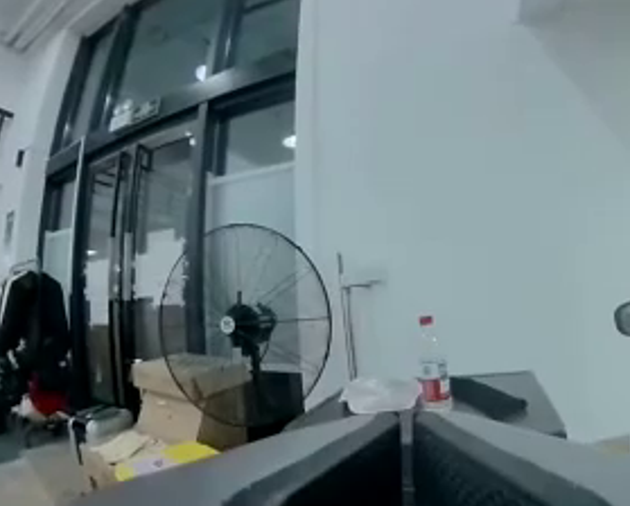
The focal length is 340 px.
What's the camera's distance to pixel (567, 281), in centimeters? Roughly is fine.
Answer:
106 cm
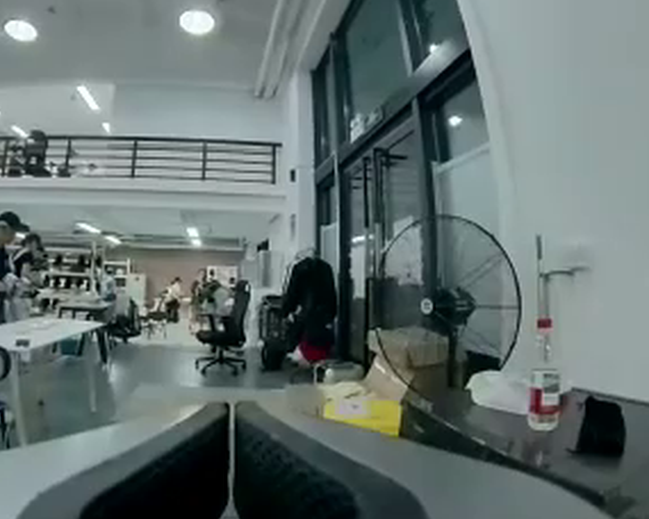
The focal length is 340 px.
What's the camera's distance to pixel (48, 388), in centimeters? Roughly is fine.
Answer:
258 cm
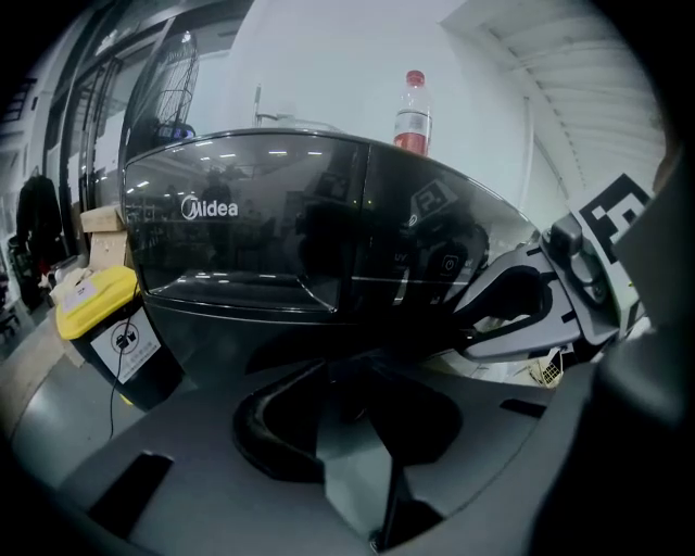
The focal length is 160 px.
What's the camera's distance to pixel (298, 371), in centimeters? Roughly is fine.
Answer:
8 cm
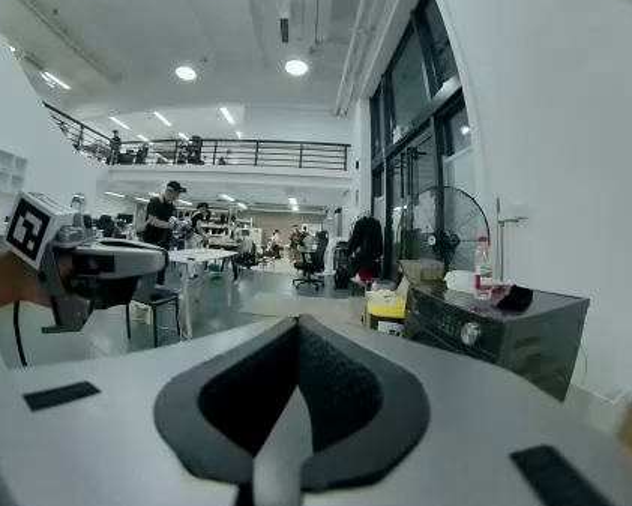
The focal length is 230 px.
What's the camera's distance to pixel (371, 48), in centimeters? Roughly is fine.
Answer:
324 cm
